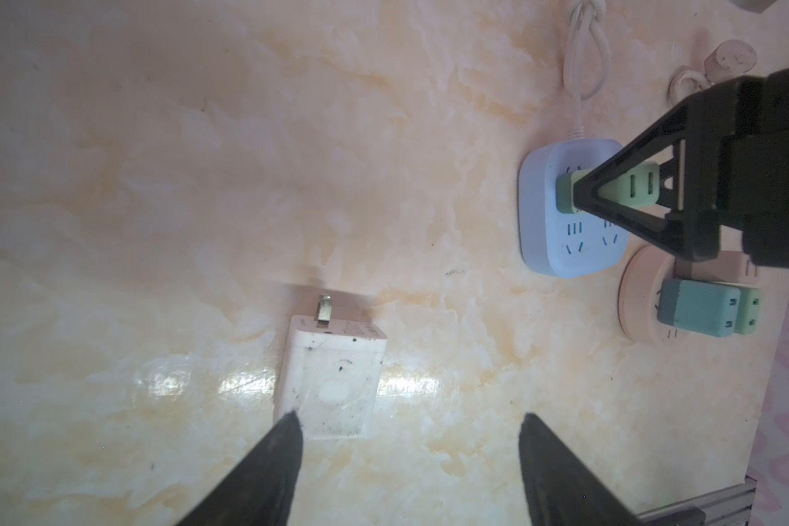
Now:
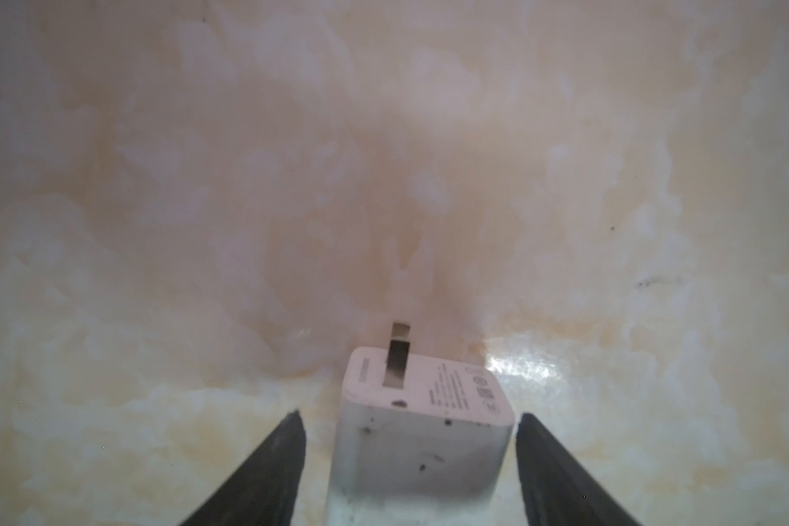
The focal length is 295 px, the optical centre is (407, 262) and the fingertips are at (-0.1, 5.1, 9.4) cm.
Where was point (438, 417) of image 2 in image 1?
[349, 337]
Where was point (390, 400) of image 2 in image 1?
[323, 331]
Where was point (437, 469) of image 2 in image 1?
[349, 369]
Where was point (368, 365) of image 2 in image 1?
[304, 321]
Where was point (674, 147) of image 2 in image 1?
[455, 207]
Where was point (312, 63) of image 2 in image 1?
[272, 145]
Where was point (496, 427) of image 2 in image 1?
[379, 341]
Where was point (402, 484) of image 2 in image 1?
[329, 379]
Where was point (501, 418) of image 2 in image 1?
[381, 337]
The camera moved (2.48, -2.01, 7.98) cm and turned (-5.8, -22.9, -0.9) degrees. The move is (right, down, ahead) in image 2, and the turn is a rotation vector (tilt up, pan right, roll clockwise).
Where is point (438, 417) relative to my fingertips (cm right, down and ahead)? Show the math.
Match in image 1: (349, 337)
Lens distortion: small
With the camera's turn undone = (349, 337) rotated by (5.8, 22.9, 0.9) degrees = (468, 306)
Parallax in y = 306 − 417 = -111 px
Pixels from centre = 306 − 262 = 44 px
Depth = (focal length × move down − pixels from centre × move ahead) / parallax = (295 × (-2.01) − 44 × 7.98) / (-111) = (-592.95 − 351.12) / (-111) = -944.07 / (-111) = 8.5 cm
Right of the camera ≈ 0.9 cm
Down from the camera ≈ 4.2 cm
From the fingertips = (right, down, depth) − fingertips = (0.9, 4.2, 8.5) − (-0.1, 5.1, 9.4) = (1.0, -0.9, -0.9) cm
Is that point where the fingertips would close? maybe
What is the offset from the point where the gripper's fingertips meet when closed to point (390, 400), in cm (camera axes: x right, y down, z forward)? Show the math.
Match in image 1: (323, 331)
Lens distortion: small
With the camera's turn undone = (323, 331) rotated by (5.8, 22.9, 0.9) degrees = (443, 298)
Parallax in y = 298 − 400 = -102 px
Pixels from centre = 298 − 262 = 36 px
Depth = (focal length × move down − pixels from centre × move ahead) / parallax = (295 × (-2.01) − 36 × 7.98) / (-102) = (-592.95 − 287.28) / (-102) = -880.23 / (-102) = 8.6 cm
Right of the camera ≈ -0.5 cm
Down from the camera ≈ 3.8 cm
From the fingertips = (right, down, depth) − fingertips = (-0.5, 3.8, 8.6) − (-0.1, 5.1, 9.4) = (-0.4, -1.3, -0.8) cm
Is that point where the fingertips would close? maybe
